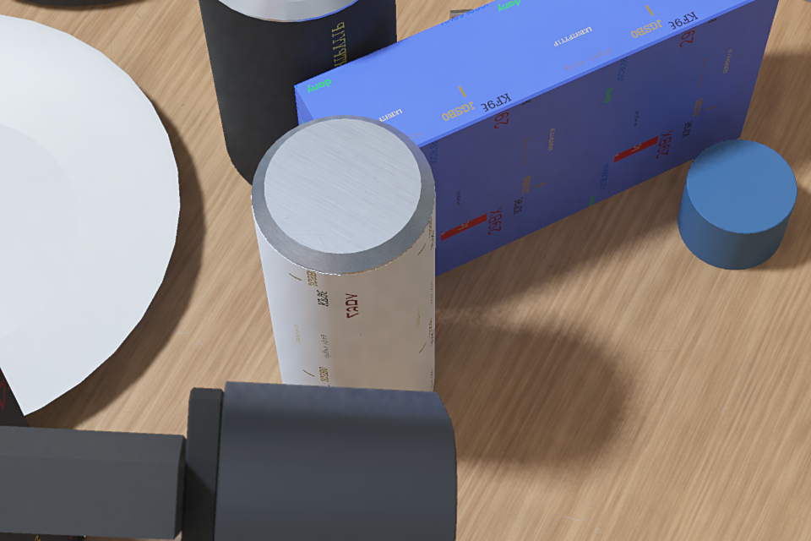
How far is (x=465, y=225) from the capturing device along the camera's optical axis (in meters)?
0.62

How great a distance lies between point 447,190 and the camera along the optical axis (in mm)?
597

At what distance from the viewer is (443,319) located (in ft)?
2.10

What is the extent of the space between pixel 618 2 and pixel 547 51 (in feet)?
0.10

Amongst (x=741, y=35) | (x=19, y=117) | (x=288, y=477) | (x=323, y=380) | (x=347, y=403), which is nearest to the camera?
(x=288, y=477)

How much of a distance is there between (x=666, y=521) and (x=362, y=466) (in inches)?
12.87

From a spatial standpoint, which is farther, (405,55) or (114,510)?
(405,55)

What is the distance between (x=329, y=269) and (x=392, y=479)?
212 mm

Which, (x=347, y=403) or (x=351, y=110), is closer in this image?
(x=347, y=403)

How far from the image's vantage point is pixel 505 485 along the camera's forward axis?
60.9 centimetres

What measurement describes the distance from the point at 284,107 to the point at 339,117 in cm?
8.3

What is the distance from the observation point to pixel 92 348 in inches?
24.29

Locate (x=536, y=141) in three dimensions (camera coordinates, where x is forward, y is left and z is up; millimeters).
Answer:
(599, -44, 43)

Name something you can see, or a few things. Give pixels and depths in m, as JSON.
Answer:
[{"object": "can", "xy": [349, 254], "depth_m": 0.500}]

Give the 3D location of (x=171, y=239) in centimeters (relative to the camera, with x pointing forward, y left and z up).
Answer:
(63.5, 8.4, 1.1)

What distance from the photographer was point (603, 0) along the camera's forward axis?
590 millimetres

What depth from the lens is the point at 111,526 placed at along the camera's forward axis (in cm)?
30.5

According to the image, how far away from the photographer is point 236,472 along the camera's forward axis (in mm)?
290
